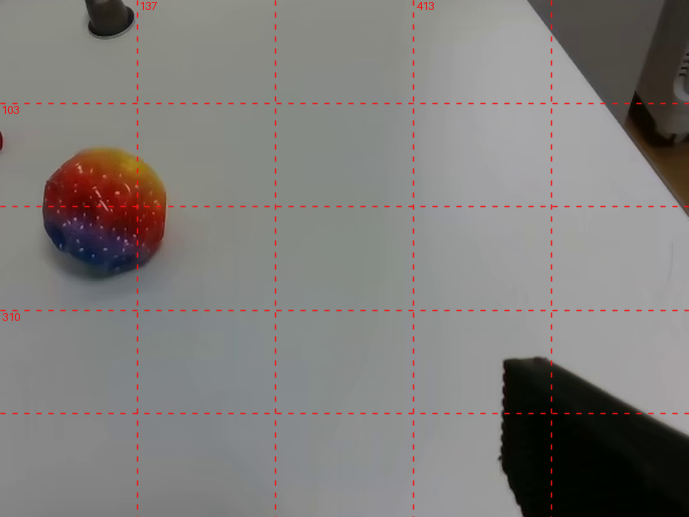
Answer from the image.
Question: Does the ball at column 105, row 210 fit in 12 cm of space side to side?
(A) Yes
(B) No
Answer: A

